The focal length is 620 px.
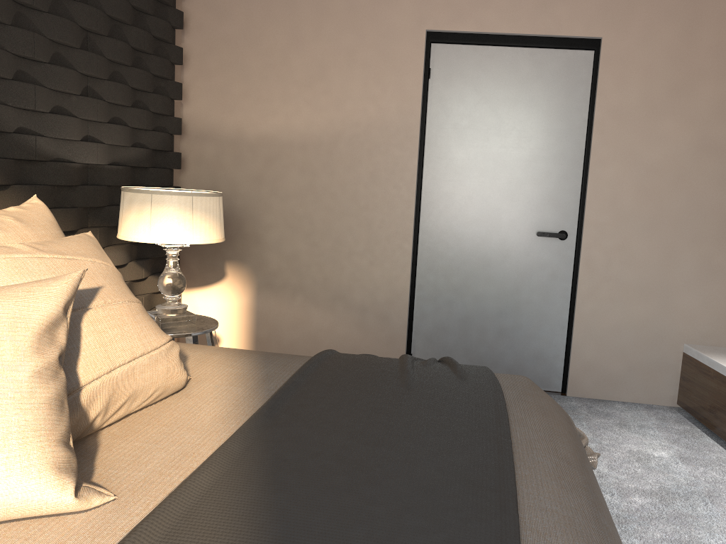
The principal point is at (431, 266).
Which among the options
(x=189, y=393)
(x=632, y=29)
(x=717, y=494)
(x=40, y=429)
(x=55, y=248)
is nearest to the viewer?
(x=40, y=429)

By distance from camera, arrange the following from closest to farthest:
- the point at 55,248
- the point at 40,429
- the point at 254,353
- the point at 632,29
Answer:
1. the point at 40,429
2. the point at 55,248
3. the point at 254,353
4. the point at 632,29

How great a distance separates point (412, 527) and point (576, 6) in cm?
320

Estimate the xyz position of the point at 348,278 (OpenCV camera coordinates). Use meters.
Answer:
(-0.51, 0.08, 3.83)

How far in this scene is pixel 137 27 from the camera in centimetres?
321

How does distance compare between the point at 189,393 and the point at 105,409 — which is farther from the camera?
the point at 189,393

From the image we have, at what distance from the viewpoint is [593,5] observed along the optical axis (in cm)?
348

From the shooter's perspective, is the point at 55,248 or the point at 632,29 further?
the point at 632,29

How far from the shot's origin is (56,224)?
6.07 ft

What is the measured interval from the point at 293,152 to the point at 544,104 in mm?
1520

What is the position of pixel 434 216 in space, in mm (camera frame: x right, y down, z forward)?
(21, -300, 3777)

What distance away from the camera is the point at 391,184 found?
147 inches

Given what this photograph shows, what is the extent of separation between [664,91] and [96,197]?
301cm

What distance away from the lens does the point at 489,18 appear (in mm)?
3553

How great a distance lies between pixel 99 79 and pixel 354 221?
4.95 feet

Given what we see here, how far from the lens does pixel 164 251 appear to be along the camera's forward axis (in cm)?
356

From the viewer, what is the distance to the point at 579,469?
153 centimetres

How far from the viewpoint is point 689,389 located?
356 cm

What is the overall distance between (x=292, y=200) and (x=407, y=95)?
0.94 metres

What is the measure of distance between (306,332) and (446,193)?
48.4 inches

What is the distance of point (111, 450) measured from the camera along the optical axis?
4.23 ft

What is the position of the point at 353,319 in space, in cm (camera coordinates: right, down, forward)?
(-48, 33, 385)

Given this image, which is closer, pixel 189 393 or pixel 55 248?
pixel 55 248
